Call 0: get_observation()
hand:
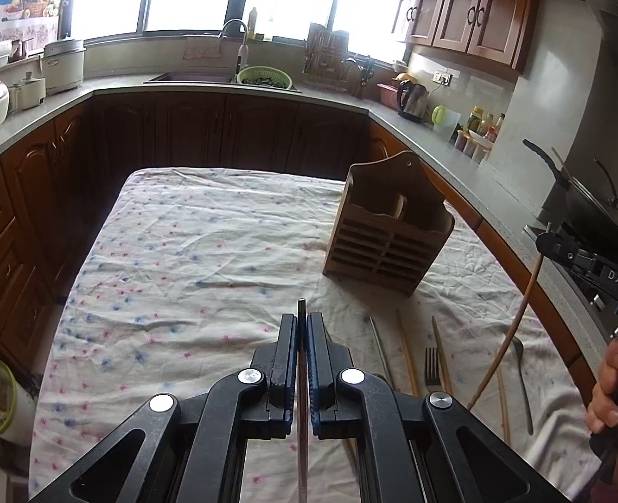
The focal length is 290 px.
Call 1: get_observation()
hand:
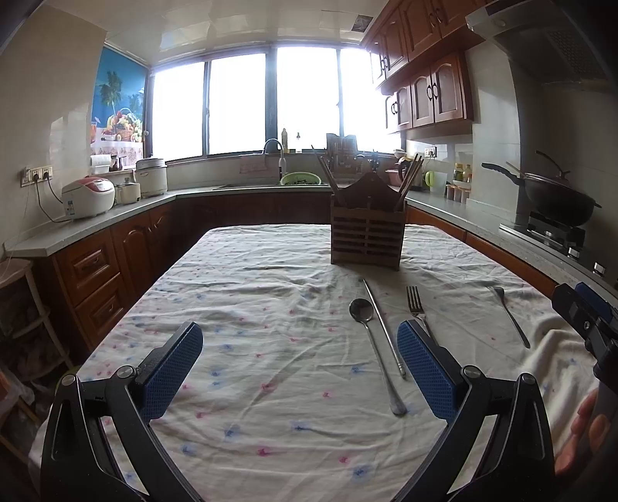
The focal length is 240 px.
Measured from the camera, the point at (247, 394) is 19.3 cm away.
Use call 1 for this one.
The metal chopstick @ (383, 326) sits 28.5 cm from the camera.
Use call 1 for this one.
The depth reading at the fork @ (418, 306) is 32.3 cm.
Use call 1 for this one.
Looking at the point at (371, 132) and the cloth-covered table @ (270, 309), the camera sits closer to the cloth-covered table @ (270, 309).
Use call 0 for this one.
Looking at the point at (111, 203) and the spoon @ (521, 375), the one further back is the point at (111, 203).
